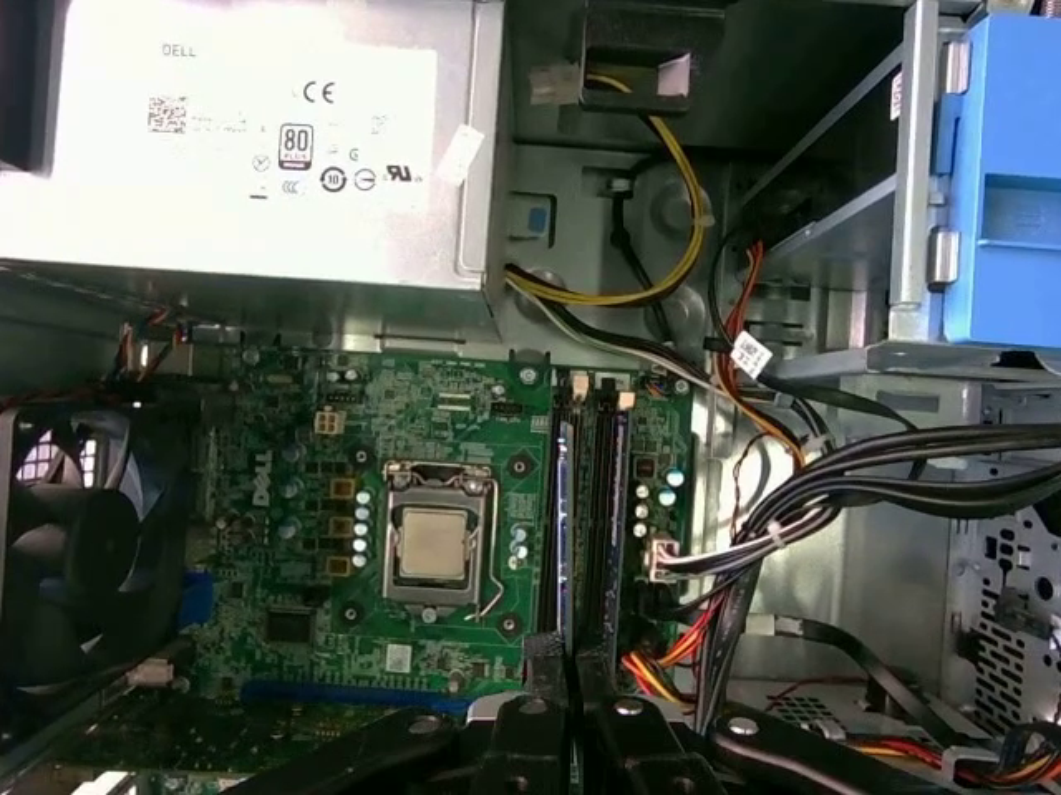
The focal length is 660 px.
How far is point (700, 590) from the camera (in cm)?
29.3
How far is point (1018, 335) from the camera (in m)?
0.158
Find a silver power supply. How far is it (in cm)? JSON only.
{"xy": [249, 133], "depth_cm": 17.0}
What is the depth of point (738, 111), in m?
0.256
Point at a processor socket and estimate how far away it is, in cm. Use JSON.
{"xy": [441, 545], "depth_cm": 30.5}
